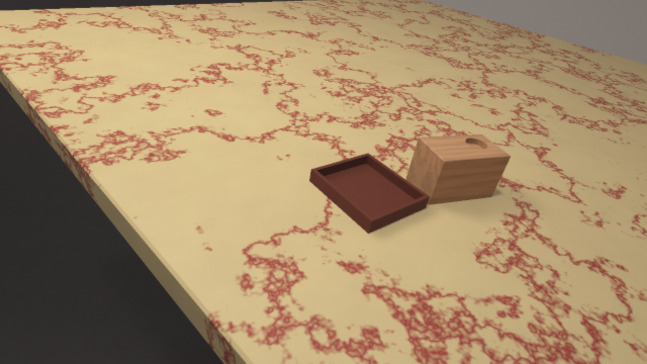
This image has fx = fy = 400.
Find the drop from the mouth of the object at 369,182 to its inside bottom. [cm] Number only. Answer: 0.9
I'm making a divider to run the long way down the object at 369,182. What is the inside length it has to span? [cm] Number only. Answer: 7.1
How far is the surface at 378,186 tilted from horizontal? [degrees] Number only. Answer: 0
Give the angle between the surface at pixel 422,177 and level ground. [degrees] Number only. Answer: 90
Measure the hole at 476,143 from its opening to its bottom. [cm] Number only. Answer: 0.5
